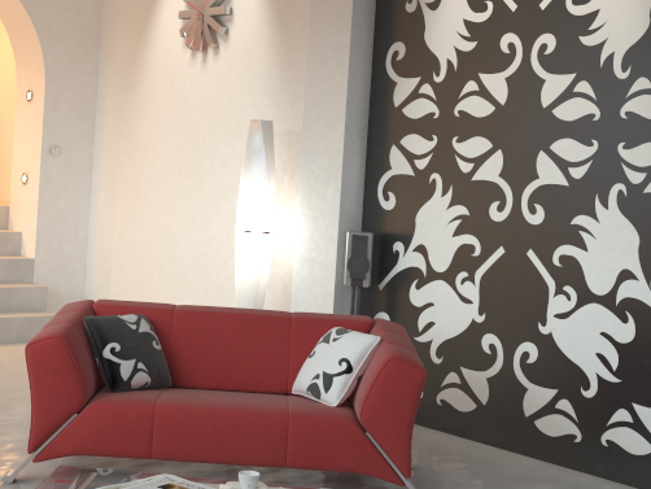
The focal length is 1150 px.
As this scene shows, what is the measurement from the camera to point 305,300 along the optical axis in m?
7.39

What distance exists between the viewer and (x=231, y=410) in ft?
16.8

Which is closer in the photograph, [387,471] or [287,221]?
[387,471]

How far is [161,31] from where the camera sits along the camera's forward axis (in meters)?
8.96

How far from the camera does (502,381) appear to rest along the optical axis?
648 centimetres

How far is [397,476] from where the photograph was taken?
17.0ft

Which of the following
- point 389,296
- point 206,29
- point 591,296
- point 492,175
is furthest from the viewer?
point 206,29

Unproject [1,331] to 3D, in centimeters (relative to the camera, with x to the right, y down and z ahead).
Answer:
(-248, 67, 873)

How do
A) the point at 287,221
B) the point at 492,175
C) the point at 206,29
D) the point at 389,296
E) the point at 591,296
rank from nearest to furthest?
the point at 591,296, the point at 492,175, the point at 389,296, the point at 287,221, the point at 206,29

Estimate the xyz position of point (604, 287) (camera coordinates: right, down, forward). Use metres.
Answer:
(1.43, 0.22, 6.00)

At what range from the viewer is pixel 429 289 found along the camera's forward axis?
22.6 ft

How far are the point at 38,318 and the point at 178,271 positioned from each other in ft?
3.91

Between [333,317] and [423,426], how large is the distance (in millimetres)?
1346

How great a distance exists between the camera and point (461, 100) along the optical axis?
6.70 m

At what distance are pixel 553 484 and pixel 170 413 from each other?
6.54 ft

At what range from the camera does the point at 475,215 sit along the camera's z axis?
21.7 ft

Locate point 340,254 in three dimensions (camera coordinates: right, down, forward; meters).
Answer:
(0.09, 0.06, 7.20)

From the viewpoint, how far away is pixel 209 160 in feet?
27.8

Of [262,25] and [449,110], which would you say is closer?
[449,110]

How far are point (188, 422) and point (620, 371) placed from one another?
88.9 inches

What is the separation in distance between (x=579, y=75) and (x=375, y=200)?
5.34 feet

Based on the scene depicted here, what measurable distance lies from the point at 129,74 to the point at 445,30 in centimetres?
342

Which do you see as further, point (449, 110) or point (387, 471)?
point (449, 110)
